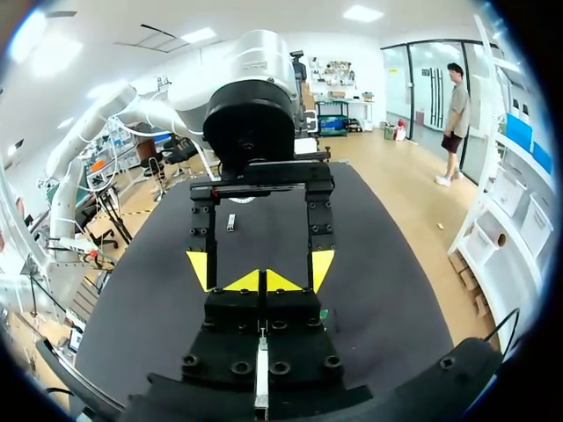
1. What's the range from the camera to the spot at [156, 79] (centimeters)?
293.0
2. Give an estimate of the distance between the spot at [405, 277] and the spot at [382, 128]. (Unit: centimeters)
483.8
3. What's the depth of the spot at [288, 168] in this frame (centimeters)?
16.4
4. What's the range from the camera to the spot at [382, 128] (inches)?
148.5
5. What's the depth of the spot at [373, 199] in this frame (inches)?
16.7
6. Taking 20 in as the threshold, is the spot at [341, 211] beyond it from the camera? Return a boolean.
False
